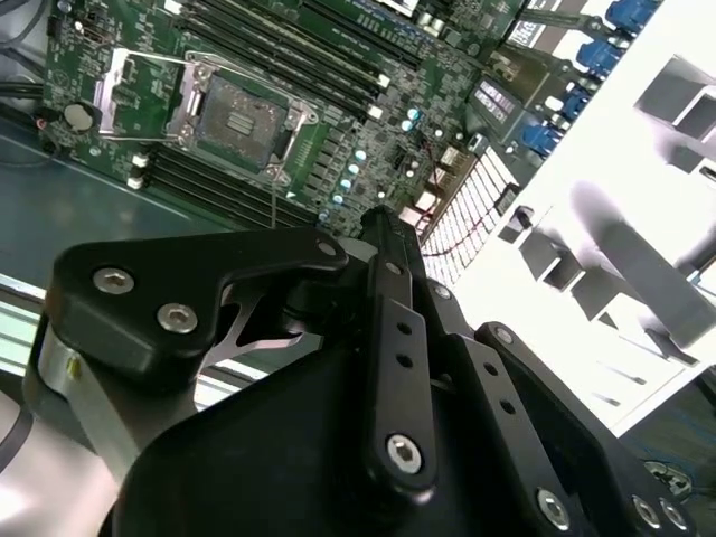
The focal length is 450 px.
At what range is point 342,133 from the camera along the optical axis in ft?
1.100

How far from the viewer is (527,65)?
23.8 centimetres

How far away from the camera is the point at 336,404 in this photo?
7.8cm

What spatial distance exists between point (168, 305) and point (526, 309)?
42.2cm

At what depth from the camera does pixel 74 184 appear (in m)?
0.342

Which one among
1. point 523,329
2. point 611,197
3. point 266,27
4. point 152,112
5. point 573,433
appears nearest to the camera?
point 573,433

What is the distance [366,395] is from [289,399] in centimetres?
1.3

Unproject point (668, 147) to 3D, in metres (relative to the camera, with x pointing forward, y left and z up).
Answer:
(0.348, -0.248, 0.094)

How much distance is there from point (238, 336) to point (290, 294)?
0.016 metres

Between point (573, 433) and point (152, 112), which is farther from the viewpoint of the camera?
point (152, 112)

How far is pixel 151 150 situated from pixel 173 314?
31.1cm

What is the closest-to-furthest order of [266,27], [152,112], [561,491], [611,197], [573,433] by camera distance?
1. [561,491]
2. [573,433]
3. [266,27]
4. [152,112]
5. [611,197]

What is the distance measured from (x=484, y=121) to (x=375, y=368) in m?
0.234

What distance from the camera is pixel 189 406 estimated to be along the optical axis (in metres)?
0.076

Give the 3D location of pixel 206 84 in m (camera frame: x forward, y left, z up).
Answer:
(0.320, 0.109, 0.131)

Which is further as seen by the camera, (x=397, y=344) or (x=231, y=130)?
(x=231, y=130)

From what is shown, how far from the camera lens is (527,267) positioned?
41.3cm

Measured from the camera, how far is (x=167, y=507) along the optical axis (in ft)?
0.170

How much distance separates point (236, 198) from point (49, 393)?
30.0 centimetres

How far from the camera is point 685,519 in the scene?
0.270ft

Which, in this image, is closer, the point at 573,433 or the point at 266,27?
the point at 573,433

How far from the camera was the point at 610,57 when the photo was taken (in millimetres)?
192

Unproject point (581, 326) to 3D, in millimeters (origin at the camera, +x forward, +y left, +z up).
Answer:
(453, -231, -63)
